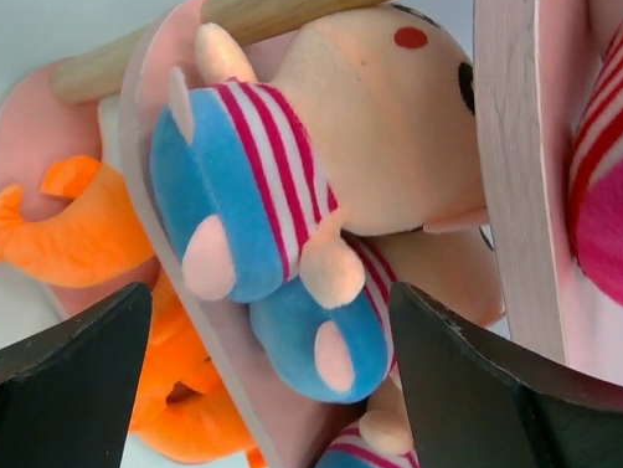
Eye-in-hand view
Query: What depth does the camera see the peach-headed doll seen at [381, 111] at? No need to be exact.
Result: About 19 centimetres
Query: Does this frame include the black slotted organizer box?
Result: No
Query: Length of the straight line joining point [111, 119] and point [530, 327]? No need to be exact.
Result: About 30 centimetres
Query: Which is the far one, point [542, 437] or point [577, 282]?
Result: Point [577, 282]
